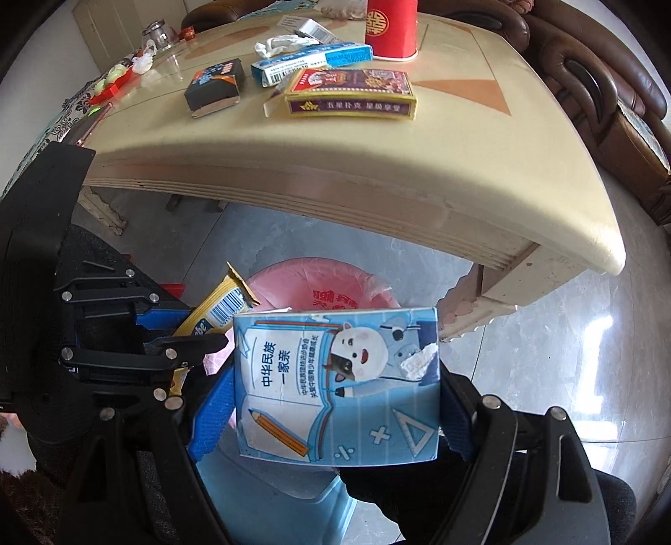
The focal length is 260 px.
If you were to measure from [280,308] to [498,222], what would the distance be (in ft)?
1.09

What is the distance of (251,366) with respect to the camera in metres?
0.09

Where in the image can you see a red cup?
(392, 27)

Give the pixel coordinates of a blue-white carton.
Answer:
(310, 60)

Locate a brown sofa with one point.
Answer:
(595,84)

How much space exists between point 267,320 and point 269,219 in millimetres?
650

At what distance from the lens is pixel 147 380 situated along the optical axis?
102 mm

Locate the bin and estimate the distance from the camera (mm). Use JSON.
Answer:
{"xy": [327, 289], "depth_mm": 387}

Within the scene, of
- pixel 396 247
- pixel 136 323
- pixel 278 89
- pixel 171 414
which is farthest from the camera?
pixel 396 247

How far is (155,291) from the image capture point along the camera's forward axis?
14.5cm

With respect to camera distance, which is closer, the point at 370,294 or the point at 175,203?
the point at 370,294

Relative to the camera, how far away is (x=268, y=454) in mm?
85

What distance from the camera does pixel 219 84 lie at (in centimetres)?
16.4

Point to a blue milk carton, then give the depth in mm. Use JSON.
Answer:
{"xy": [335, 385], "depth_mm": 88}

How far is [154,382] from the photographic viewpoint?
0.10 m

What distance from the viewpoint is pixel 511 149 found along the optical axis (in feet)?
0.46

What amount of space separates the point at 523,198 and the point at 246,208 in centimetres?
72.8

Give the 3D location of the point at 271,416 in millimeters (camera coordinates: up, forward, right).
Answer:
(-52, 88, -23)

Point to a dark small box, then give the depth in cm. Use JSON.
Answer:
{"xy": [216, 85], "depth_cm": 16.4}

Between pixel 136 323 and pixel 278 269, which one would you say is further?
pixel 278 269

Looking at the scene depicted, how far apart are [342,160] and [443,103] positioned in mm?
112

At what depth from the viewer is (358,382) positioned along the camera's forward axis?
87 mm

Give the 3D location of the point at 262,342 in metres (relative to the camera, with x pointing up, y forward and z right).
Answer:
(-0.023, 0.096, -0.027)
